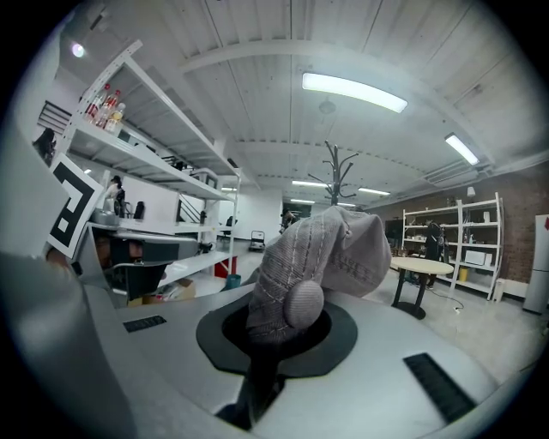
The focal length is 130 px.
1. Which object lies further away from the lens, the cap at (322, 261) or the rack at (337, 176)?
The rack
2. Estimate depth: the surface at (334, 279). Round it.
Approx. 11 cm
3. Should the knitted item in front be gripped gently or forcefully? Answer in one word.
Gently
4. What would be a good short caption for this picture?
Knit hat in a workshop, fisheye view
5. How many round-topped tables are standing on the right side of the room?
There is one round-topped table on the right side.
